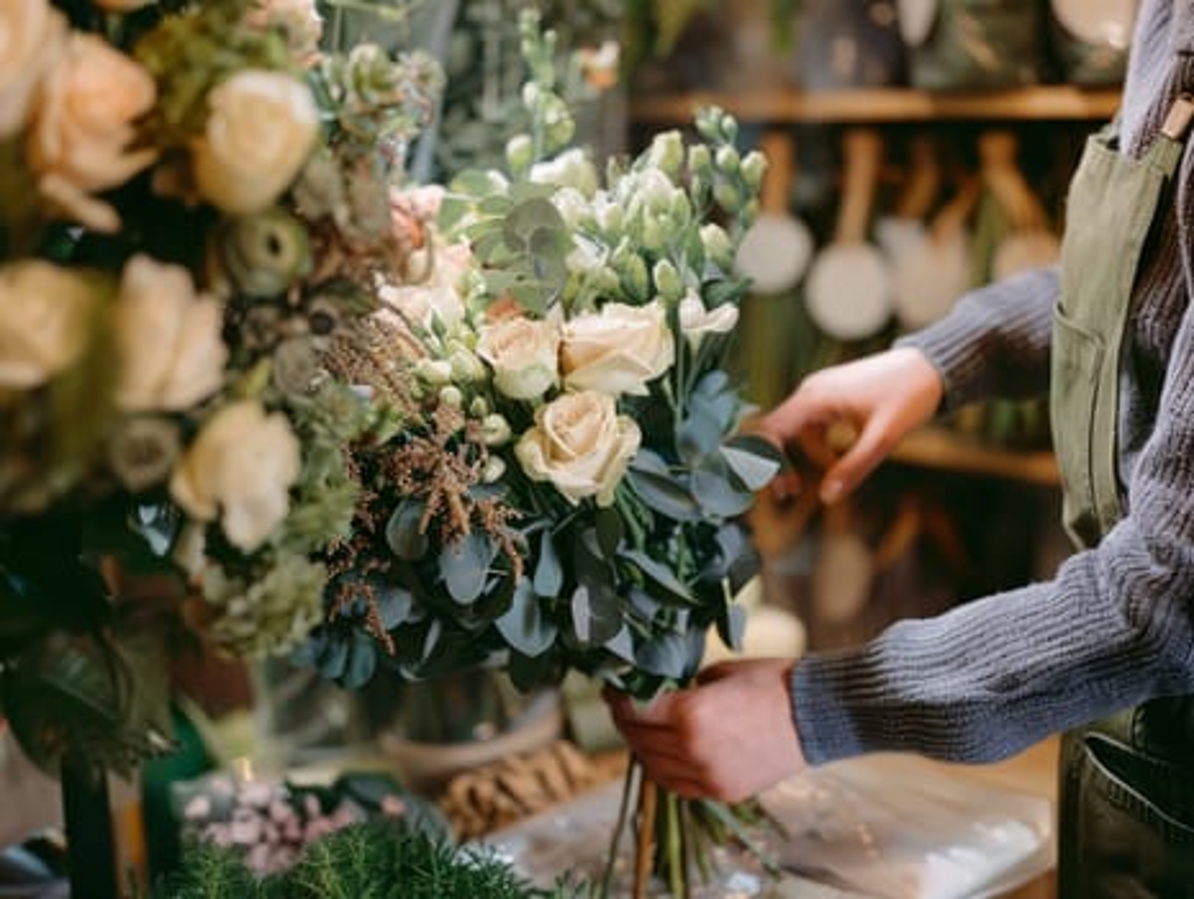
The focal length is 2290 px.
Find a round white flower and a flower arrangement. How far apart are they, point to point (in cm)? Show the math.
Round white flower: pixel (91, 129), depth ≈ 103.1 cm
Flower arrangement: pixel (553, 417), depth ≈ 128.7 cm
Offset in the image plane ≈ 23.9 cm
Depth offset = 128.7 − 103.1 = 25.6 cm
Straight-line distance = √(offset in the image plane² + depth offset²) = √(23.9² + 25.6²) = 35.0 cm
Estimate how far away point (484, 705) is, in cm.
192.9
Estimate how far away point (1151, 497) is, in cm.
131.1
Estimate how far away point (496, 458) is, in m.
1.30
